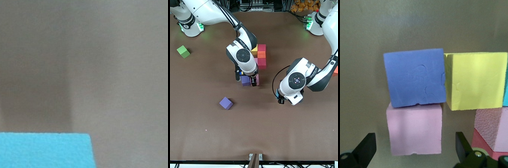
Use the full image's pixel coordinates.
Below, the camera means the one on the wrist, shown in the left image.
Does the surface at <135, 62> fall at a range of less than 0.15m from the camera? no
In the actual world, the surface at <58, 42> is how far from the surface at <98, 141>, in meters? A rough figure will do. approximately 0.09m
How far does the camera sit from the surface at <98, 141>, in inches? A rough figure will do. approximately 10in
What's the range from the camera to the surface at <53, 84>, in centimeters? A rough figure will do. approximately 26cm
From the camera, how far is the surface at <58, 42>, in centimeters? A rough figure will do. approximately 26cm
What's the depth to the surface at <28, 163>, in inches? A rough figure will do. approximately 5in
